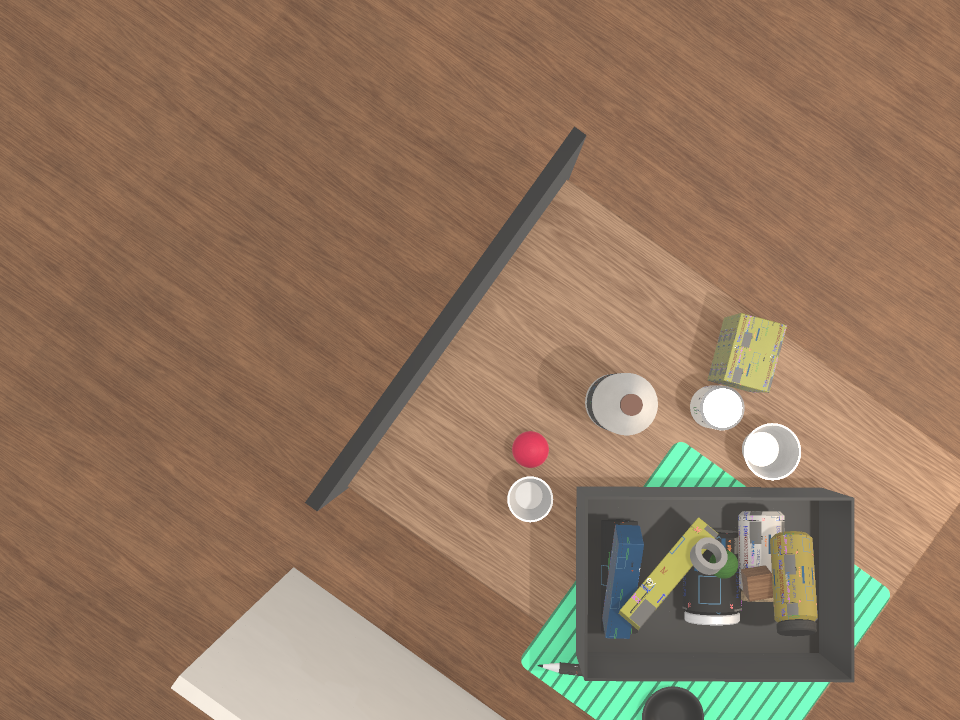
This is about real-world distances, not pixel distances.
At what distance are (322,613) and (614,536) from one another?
0.885 m

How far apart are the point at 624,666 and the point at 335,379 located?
44.74 inches

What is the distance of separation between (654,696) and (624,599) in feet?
0.681

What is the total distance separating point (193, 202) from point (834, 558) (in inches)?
61.91

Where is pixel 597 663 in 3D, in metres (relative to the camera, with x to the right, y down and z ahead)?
(0.174, 0.451, 2.351)

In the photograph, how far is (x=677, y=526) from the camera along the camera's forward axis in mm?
2452

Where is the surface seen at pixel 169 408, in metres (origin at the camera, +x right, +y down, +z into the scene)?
(-0.639, 0.100, 3.256)

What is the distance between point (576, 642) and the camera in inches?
95.91

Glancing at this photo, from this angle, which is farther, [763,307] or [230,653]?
[763,307]

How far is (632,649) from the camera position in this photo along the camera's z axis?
2.450m

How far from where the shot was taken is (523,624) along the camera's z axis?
10.651ft

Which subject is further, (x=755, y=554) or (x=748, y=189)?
(x=748, y=189)

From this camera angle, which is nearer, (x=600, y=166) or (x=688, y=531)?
(x=688, y=531)

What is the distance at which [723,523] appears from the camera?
2452 mm

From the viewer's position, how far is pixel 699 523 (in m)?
2.318

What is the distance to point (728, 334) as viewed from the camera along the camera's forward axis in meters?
2.362

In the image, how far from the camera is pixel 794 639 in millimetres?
2449
